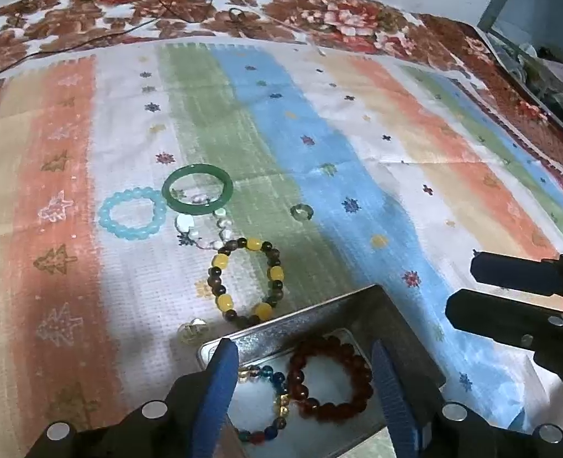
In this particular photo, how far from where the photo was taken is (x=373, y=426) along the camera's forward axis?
22.6cm

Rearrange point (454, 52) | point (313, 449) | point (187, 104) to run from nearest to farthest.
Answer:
point (313, 449) → point (187, 104) → point (454, 52)

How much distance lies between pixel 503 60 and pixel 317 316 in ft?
4.683

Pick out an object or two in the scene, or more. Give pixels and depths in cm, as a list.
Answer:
- striped cloth (24, 231): 26.6 cm
- metal tin (358, 305): 24.8 cm

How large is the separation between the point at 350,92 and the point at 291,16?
416 millimetres

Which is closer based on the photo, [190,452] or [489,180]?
[190,452]

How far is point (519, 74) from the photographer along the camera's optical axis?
1.140m

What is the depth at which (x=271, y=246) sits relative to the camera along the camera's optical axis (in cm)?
32.1

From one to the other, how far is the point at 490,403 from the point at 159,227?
368 millimetres

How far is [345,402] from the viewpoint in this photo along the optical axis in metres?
0.239

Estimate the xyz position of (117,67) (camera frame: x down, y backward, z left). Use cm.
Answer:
(-28.5, -49.2, 28.5)

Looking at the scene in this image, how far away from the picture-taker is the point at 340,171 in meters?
0.428

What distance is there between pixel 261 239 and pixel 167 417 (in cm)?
26.1

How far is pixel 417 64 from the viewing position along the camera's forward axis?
2.911 ft

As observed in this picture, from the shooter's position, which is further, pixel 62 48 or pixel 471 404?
pixel 62 48

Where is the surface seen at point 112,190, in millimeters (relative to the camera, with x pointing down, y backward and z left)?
(-44, -325, 177)

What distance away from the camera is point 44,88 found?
421 mm

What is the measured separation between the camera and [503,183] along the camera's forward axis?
0.550m
